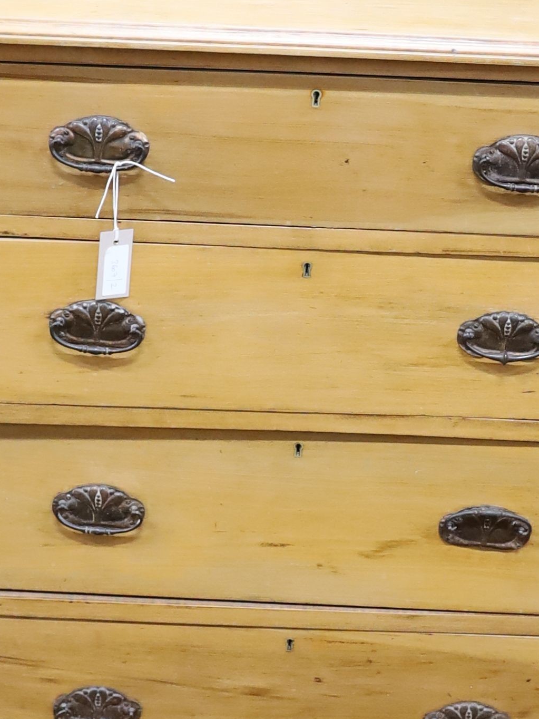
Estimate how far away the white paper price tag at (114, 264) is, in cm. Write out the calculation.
Opposite edges: (116, 229), (112, 299)
Physical span ≈ 8.1 cm
Apparent span = √((116 - 112)² + (299 - 229)²) = 70 px
Focal length ≈ 1370 px
Depth = focal length × physical span / apparent span = 1370 × 8.1 / 70 = 158.5 cm
